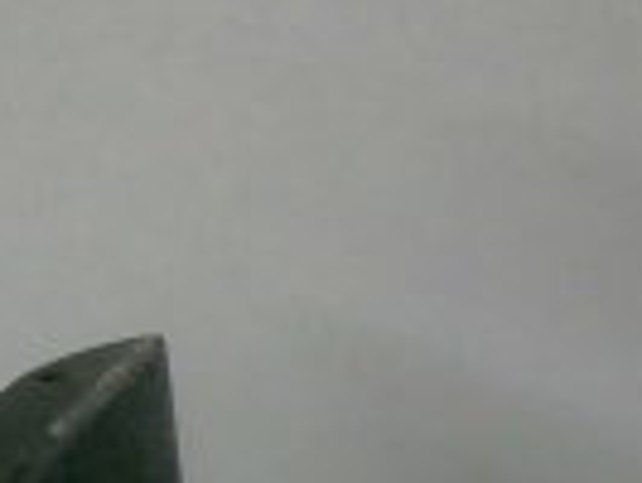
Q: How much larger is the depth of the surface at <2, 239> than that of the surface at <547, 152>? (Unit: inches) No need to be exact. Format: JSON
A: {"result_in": 1}
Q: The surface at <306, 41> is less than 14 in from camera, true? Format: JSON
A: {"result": true}
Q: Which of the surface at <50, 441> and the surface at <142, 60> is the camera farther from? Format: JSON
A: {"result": "surface at <142, 60>"}
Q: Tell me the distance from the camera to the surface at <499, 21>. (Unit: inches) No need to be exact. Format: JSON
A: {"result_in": 6}
